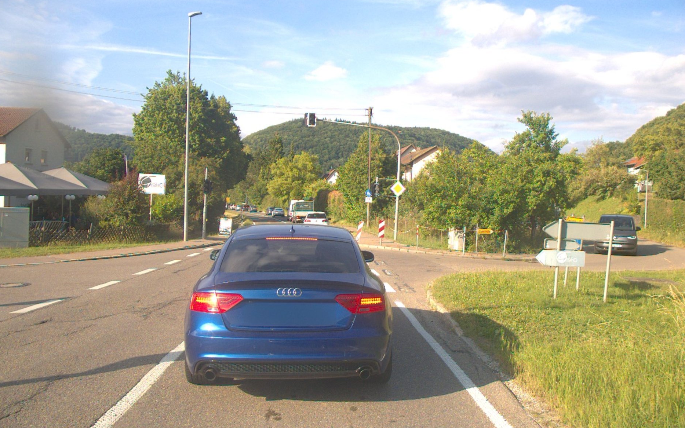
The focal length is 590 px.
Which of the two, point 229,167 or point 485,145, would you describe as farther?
point 229,167

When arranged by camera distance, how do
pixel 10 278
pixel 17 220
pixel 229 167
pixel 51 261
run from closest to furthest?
pixel 10 278 < pixel 51 261 < pixel 17 220 < pixel 229 167

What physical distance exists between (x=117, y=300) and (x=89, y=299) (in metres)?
0.58

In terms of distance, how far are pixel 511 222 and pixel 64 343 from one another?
23.1 meters

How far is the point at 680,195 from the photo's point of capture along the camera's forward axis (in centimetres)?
4534

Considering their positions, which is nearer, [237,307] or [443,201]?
[237,307]

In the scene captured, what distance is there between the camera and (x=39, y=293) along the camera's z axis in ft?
39.2

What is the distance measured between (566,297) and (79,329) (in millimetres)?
8651

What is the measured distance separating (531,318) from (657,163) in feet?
193

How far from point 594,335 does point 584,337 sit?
186mm

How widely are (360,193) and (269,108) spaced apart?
432 inches

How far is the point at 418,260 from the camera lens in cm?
2114

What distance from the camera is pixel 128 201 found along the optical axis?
28587 mm

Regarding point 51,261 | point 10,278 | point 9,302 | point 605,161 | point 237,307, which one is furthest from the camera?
point 605,161

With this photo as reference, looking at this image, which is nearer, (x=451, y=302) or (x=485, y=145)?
(x=451, y=302)

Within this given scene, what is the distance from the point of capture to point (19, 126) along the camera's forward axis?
4867 cm

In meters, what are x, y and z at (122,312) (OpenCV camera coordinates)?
(-3.41, 1.46, 9.21)

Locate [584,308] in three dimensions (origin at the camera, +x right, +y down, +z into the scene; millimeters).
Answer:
(4294, 1604, 10485)

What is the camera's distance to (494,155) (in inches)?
1120

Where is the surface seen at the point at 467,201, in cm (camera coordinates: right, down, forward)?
(575, -54, 2720)

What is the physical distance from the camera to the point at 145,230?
2912 cm

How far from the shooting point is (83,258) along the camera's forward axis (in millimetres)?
20232

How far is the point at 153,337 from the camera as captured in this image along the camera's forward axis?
731cm
